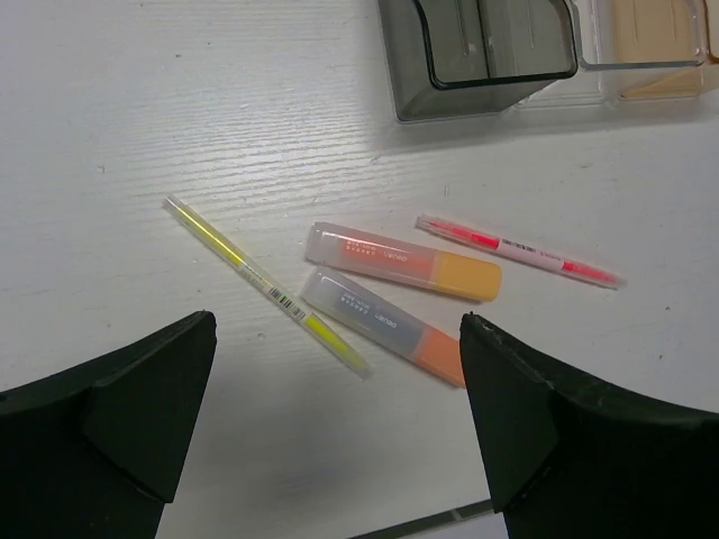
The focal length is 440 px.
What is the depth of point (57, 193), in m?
0.231
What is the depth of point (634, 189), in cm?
30.5
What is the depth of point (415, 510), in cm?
27.8
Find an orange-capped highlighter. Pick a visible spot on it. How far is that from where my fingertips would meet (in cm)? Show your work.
Where the fingertips would meet: pixel (335, 323), depth ≈ 14.9 cm
Orange-capped highlighter: pixel (335, 246), depth ≈ 25.1 cm
Ahead = object depth − fingertip depth = 25.1 − 14.9 = 10.2 cm
Right of the fingertips ≈ -0.3 cm
Down from the fingertips ≈ -3.2 cm
Total distance = √(ahead² + right² + down²) = √(10.2² + (-0.3)² + (-3.2)²) = 10.7 cm
